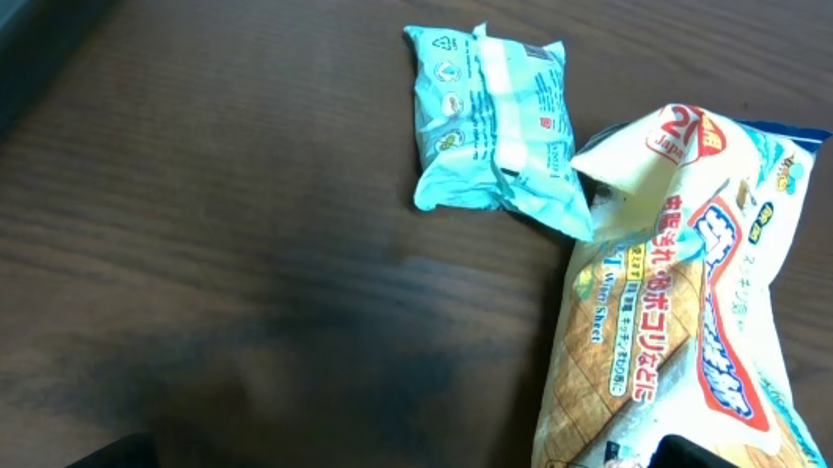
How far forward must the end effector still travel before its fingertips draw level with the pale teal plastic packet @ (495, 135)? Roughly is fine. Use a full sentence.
The fingertips would draw level with the pale teal plastic packet @ (495, 135) after a forward move of 6 in.
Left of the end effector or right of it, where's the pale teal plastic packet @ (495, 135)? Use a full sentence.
In this image, the pale teal plastic packet @ (495, 135) sits on the gripper's right.
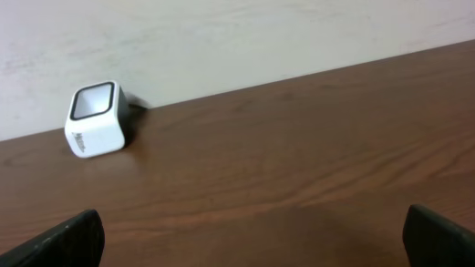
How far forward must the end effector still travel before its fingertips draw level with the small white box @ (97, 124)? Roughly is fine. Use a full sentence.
The fingertips would draw level with the small white box @ (97, 124) after a forward move of 14 in.
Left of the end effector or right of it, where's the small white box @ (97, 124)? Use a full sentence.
In this image, the small white box @ (97, 124) sits on the gripper's left.
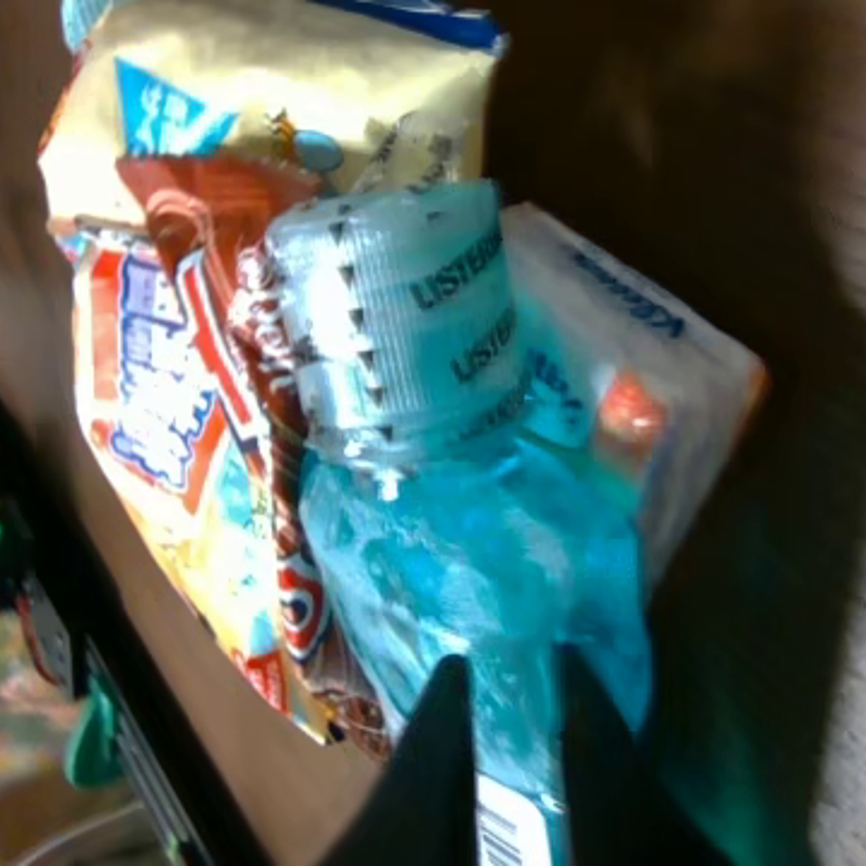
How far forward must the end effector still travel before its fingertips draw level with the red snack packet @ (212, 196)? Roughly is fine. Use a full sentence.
The fingertips would draw level with the red snack packet @ (212, 196) after a forward move of 2 in.
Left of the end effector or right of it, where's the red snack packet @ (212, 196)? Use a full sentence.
In this image, the red snack packet @ (212, 196) sits on the gripper's left.
